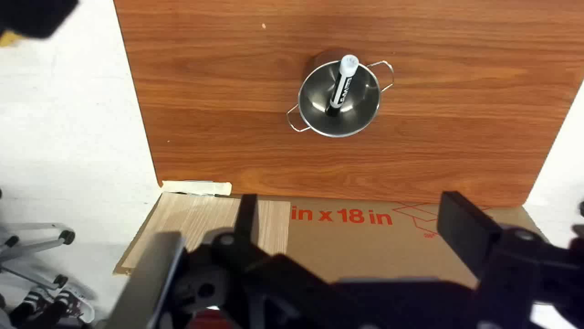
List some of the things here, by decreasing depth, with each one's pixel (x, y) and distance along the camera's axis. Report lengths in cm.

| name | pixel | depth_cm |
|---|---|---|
| light wooden board | [192, 216] | 54.1 |
| brown cardboard box | [335, 240] | 49.6 |
| metal pot | [361, 104] | 43.0 |
| black and white marker | [349, 64] | 34.5 |

